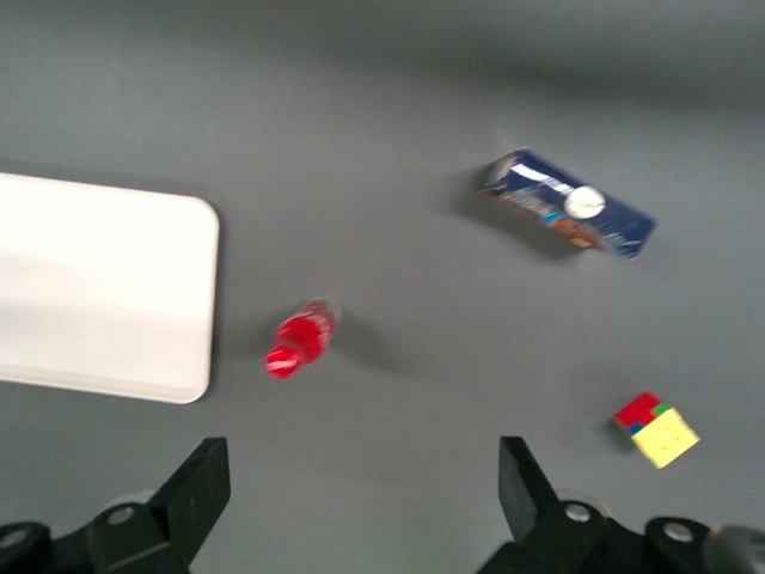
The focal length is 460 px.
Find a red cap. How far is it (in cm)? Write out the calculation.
Position in the image: (285, 359)
Endpoints: (269, 375), (296, 348)
Span in the image = √((296 - 269)² + (375 - 348)²) = 38 px
Real span ≈ 3.3 cm
Distance from the camera = focal length · real span / span in the image = 460 · 3.3 / 38 = 39.9 cm
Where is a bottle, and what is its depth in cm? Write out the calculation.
Position in the image: (301, 341)
Endpoints: (284, 321), (319, 356)
Span in the image = √((319 - 284)² + (356 - 321)²) = 49 px
Real span ≈ 5.2 cm
Distance from the camera = focal length · real span / span in the image = 460 · 5.2 / 49 = 48.8 cm
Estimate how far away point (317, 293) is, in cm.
58.7
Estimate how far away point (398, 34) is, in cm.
53.8
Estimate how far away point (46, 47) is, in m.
0.544
